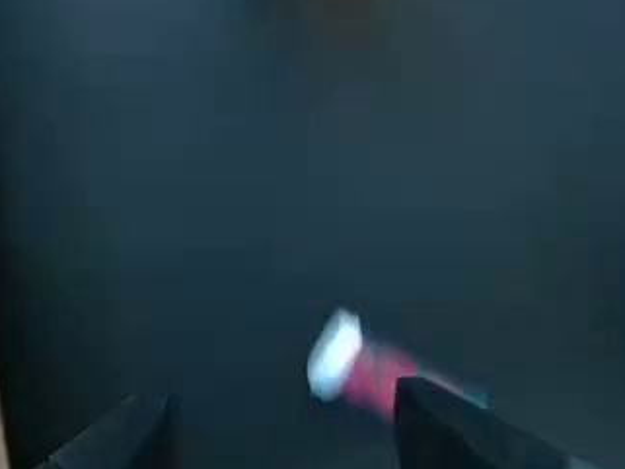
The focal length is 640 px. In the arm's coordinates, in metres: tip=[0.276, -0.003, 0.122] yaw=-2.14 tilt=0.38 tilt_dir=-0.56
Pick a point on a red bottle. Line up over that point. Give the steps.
Red bottle: at (372, 370)
Spot straight below the gripper: (268, 359)
Offset right in the image ≈ 0.040 m
Offset up in the image ≈ -0.004 m
Image right, in the arm's axes = (cos(yaw), sin(yaw)) = (cos(-2.14), sin(-2.14)) = (-0.539, -0.842)
Image up, in the arm's axes = (-sin(yaw), cos(yaw)) = (0.842, -0.539)
Move = offset right × image right + offset up × image up = 0.040 × (-0.539, -0.842) + (-0.004) × (0.842, -0.539) = (-0.025, -0.032) m
Goal = tip + move = (0.276, -0.003) + (-0.025, -0.032) = (0.251, -0.035) m
Length of the move = √((-0.025)² + (-0.032)²) = 0.041 m
Lined up to begin with (within 0.02 m)? 0.041 ≥ 0.02, so no
